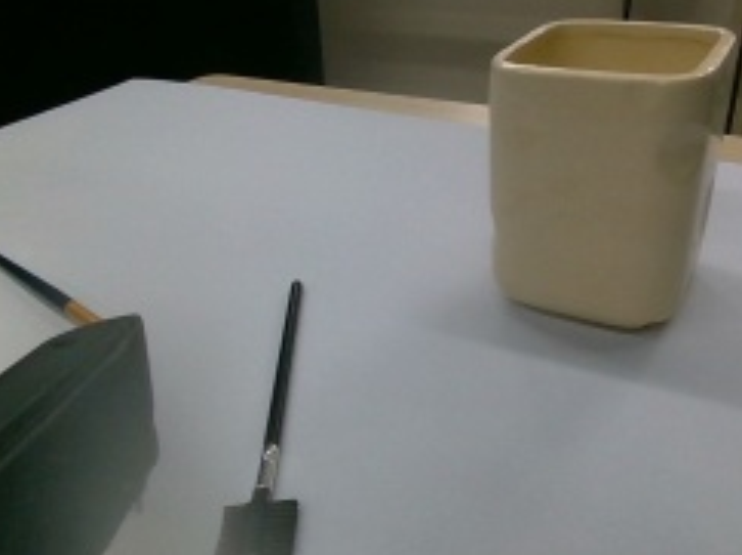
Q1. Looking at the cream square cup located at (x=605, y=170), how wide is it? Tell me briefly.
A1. Somewhere near 84 mm.

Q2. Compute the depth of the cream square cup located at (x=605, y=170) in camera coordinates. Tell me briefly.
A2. About 244 mm.

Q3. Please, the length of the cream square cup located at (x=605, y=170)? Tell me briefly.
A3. Around 131 mm, longest side.

